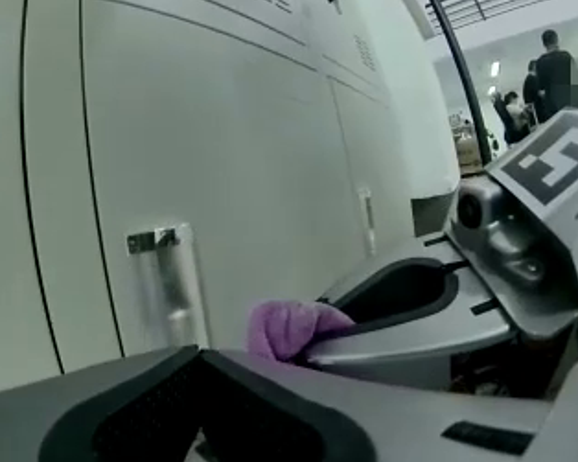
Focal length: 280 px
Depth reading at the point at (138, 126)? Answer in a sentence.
The estimated depth of the point at (138, 126) from the camera is 13.0 centimeters.
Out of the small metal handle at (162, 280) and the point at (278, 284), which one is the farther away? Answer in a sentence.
Of the small metal handle at (162, 280) and the point at (278, 284), the one farther from the camera is the point at (278, 284).
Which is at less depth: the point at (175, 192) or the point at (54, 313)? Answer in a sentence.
Of the point at (175, 192) and the point at (54, 313), the camera is closer to the point at (54, 313).
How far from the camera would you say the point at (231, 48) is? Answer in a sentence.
From the look of it, the point at (231, 48) is 19.3 centimeters from the camera.
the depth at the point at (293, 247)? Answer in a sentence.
The estimated depth of the point at (293, 247) from the camera is 23.9 centimeters.
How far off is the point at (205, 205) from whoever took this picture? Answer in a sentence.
The camera is separated from the point at (205, 205) by 16.6 centimeters.
